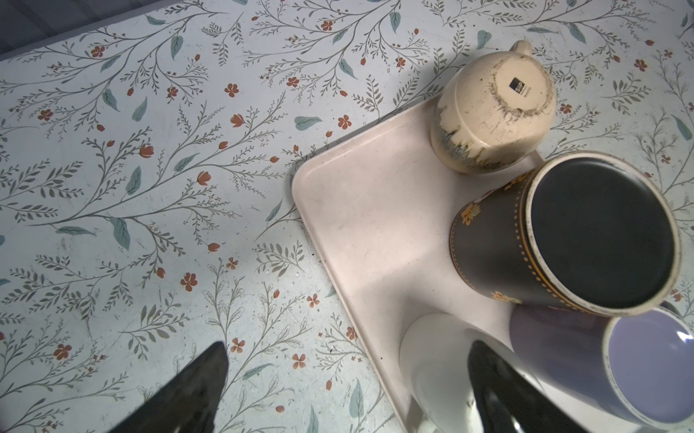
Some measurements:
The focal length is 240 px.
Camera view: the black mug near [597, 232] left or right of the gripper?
right
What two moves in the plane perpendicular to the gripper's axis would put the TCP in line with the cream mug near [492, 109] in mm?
120 millimetres to the right; 71 millimetres up
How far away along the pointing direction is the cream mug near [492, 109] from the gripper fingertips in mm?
154 millimetres
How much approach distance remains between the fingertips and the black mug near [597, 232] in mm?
73 millimetres
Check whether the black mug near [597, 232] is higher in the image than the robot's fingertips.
yes
